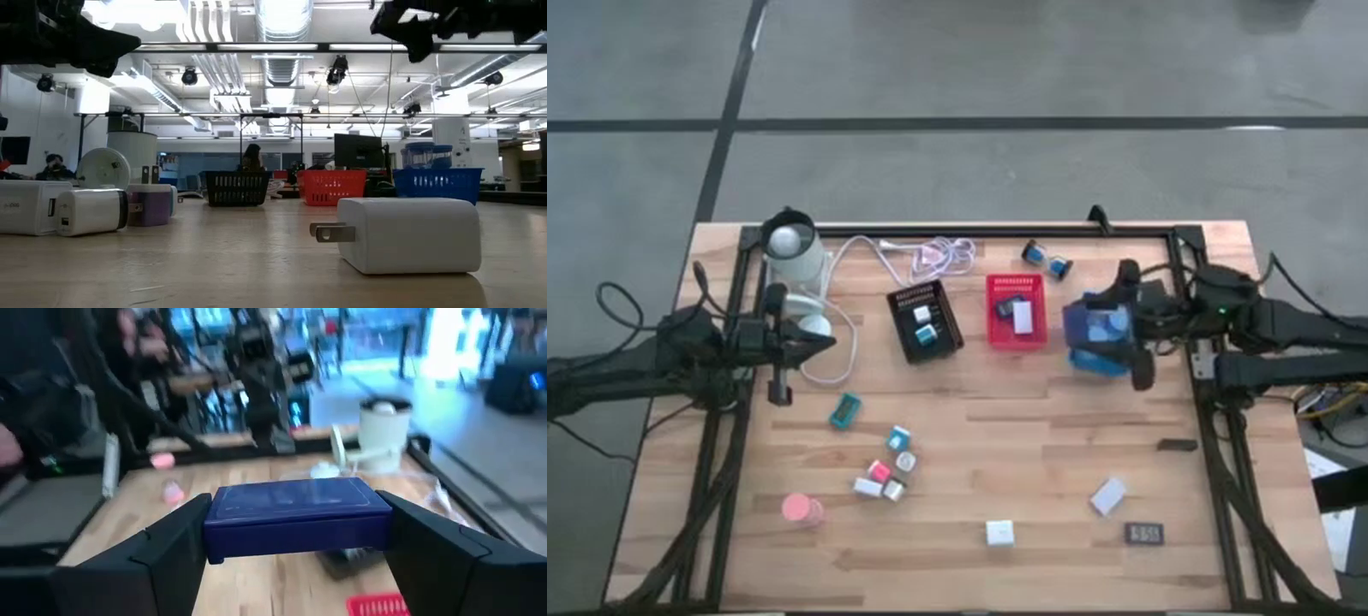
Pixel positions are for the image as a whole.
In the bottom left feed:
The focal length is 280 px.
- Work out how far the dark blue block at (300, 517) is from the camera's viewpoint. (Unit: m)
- 0.089 m
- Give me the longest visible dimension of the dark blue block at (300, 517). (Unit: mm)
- 61 mm
